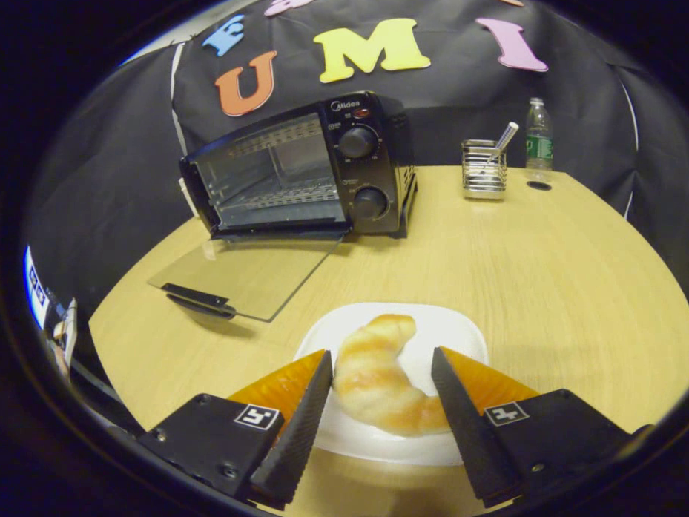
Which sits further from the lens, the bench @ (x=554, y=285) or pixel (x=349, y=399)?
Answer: bench @ (x=554, y=285)
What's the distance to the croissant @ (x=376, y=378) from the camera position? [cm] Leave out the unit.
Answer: 11.2
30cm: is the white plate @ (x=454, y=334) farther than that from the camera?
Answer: no
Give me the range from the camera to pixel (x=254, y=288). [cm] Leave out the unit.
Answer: 27.4
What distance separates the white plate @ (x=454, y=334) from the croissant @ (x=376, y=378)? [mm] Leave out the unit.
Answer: 78
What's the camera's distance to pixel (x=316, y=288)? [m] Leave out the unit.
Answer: 0.252
